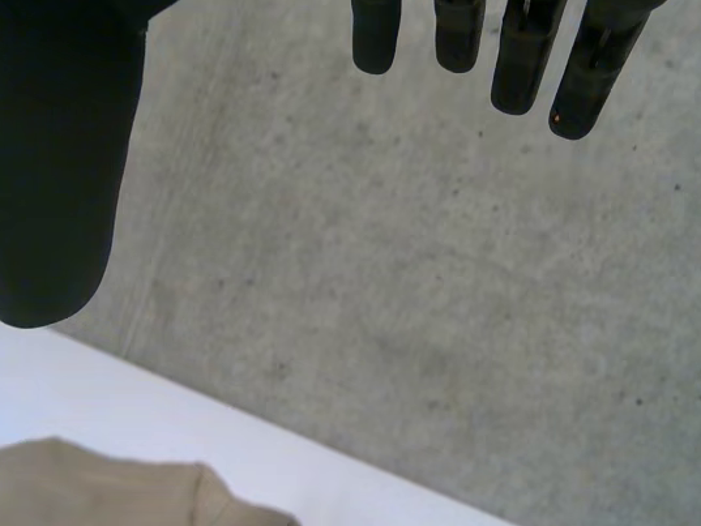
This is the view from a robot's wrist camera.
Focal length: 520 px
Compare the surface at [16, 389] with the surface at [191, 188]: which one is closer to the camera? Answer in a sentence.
The surface at [16, 389] is the nearer one.
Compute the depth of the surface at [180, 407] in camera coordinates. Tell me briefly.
64.3 centimetres or so.
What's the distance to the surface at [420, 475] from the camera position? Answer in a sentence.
That's 67.1 centimetres.
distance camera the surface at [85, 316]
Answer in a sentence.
I'd say 70.3 centimetres.
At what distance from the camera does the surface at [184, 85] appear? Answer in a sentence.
That's 65.0 centimetres.
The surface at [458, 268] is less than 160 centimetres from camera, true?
Yes
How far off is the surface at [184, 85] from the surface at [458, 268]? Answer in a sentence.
They're about 41.6 centimetres apart.
